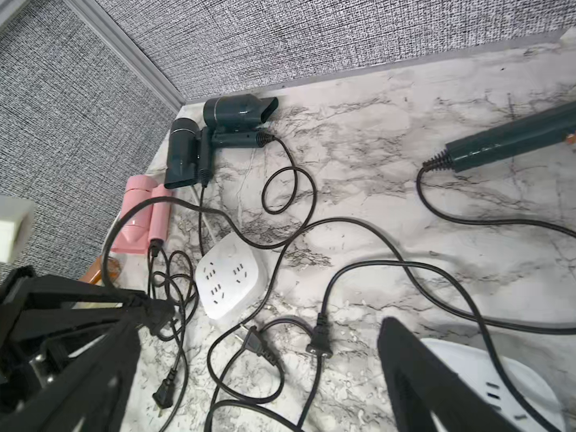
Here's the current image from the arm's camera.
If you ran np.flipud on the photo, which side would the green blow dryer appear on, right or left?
right

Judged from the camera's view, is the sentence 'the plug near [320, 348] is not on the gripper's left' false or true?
true

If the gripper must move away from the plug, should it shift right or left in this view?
left

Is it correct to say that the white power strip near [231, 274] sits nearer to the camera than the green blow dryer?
no

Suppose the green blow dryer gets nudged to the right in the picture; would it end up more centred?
no

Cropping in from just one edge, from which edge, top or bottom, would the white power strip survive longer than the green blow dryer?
top

